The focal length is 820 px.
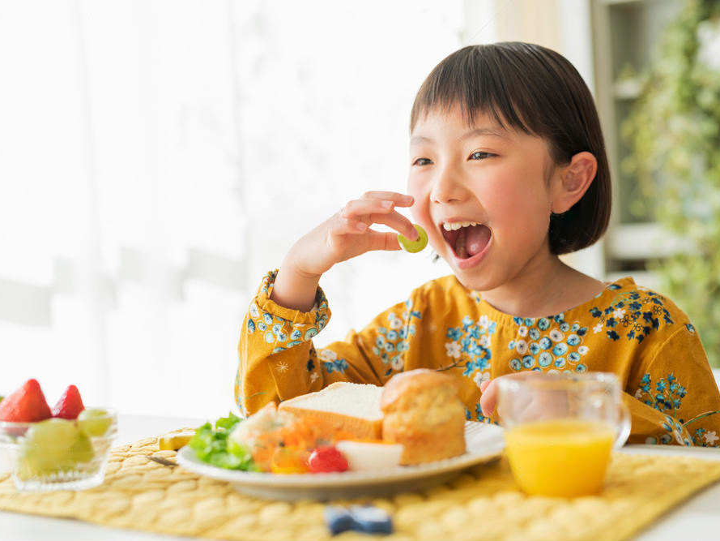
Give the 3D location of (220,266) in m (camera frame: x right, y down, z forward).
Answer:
(-0.36, -0.01, 2.13)

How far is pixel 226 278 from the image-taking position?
2.14 meters

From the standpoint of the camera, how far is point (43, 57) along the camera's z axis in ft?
5.61

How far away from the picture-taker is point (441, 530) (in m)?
0.59

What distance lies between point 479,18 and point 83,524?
76.0 inches

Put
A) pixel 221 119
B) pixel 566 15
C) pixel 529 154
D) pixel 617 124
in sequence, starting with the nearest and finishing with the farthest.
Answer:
1. pixel 529 154
2. pixel 221 119
3. pixel 566 15
4. pixel 617 124

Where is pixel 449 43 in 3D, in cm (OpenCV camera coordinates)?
(26, -66, 238)

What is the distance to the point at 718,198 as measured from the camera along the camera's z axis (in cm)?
331

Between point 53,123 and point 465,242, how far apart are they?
96 centimetres

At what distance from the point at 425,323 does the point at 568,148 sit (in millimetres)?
366

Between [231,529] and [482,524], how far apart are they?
0.19 m

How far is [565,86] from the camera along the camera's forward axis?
4.11 ft

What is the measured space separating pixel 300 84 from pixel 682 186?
188cm

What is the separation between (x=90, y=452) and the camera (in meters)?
0.74

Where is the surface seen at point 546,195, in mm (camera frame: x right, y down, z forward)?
(283, -113, 1244)

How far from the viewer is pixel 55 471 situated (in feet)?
2.45

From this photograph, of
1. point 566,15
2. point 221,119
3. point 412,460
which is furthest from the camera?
point 566,15

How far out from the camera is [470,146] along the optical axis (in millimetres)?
1173

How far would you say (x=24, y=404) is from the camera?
0.75 metres

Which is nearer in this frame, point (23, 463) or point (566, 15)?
point (23, 463)

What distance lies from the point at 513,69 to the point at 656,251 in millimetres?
2453

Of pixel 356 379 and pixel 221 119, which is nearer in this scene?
pixel 356 379

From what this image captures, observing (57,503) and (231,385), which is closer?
(57,503)
